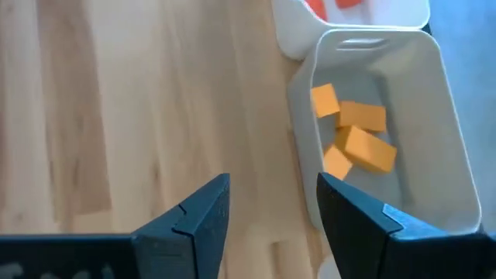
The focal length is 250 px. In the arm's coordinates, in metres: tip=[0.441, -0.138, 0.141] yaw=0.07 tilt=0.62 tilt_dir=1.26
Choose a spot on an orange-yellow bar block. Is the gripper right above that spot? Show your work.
Orange-yellow bar block: at (369, 152)
Where the gripper would land: (224, 189)
Offset right in the picture ≈ 0.145 m
Offset up in the picture ≈ 0.039 m
Picture right, in the arm's axes = (cos(yaw), sin(yaw)) = (cos(0.07), sin(0.07)) = (0.998, 0.070)
Picture up, in the arm's axes = (-sin(yaw), cos(yaw)) = (-0.070, 0.998)
Move = offset right × picture right + offset up × picture up = 0.145 × (0.998, 0.070) + 0.039 × (-0.070, 0.998) = (0.142, 0.049) m
Goal = tip + move = (0.441, -0.138) + (0.142, 0.049) = (0.583, -0.089) m
Distance to move = √(0.142² + 0.049²) = 0.150 m
Lined up (within 0.02 m)? 0.150 ≥ 0.02, so no
